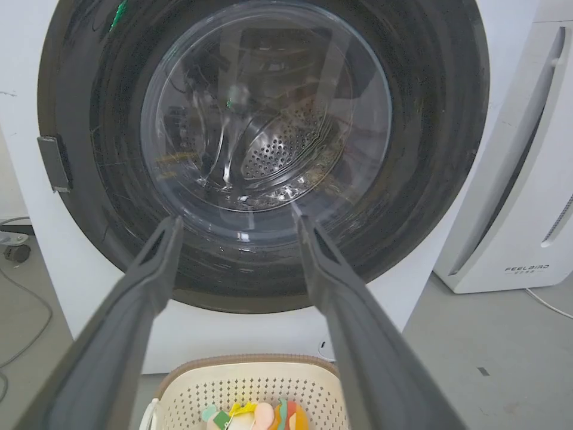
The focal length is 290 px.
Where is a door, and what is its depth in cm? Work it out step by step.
Pixel: (433, 150)
Opposite edges: (60, 157), (474, 157)
Size in pixels = 474 - 60 = 414 px
Real size ≈ 46.4 cm
Distance = focal length × real size / size in pixels = 290 × 46.4 / 414 = 32.5 cm
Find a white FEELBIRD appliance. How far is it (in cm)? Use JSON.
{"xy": [553, 178], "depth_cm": 59.5}
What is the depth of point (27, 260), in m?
0.873
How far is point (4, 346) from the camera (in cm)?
62.3
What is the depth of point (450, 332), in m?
0.692
